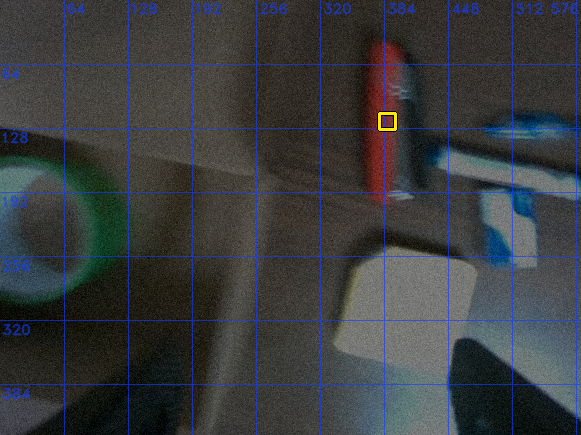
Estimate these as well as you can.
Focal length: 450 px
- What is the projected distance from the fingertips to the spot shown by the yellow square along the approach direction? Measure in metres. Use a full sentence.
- The forward offset of the spot shown by the yellow square from the gripper's fingertips along the gripper's pointing direction is 0.210 metres.
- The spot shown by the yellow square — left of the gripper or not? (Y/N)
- N
